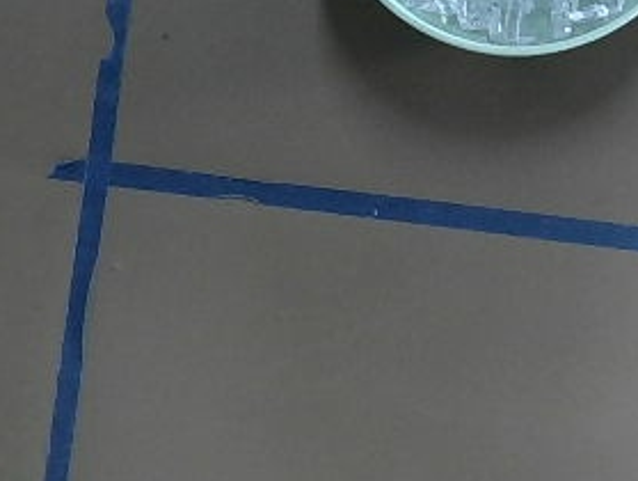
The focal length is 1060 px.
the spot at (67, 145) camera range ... 0.442 m
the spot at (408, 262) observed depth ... 0.419 m
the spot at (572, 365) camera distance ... 0.408 m
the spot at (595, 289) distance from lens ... 0.406 m
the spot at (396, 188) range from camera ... 0.419 m
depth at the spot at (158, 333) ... 0.438 m
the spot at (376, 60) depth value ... 0.419 m
